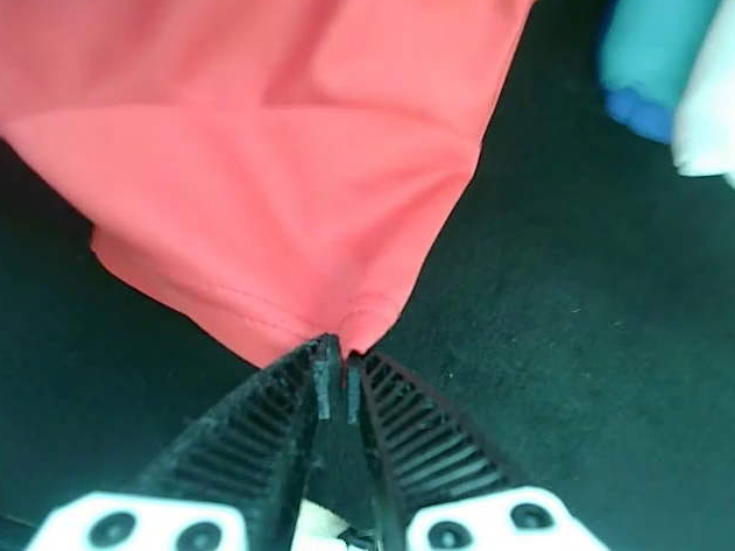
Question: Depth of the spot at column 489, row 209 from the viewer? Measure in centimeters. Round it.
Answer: The spot at column 489, row 209 sits about 22 cm away.

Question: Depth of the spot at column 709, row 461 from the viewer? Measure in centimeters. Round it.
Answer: The spot at column 709, row 461 sits about 25 cm away.

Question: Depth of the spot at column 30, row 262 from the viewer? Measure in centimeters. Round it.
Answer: The spot at column 30, row 262 sits about 21 cm away.

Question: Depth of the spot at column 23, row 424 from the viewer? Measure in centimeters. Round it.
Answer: The spot at column 23, row 424 sits about 22 cm away.

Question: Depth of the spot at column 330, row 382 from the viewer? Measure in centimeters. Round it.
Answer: The spot at column 330, row 382 sits about 12 cm away.

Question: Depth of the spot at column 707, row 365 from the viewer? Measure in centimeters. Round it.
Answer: The spot at column 707, row 365 sits about 24 cm away.

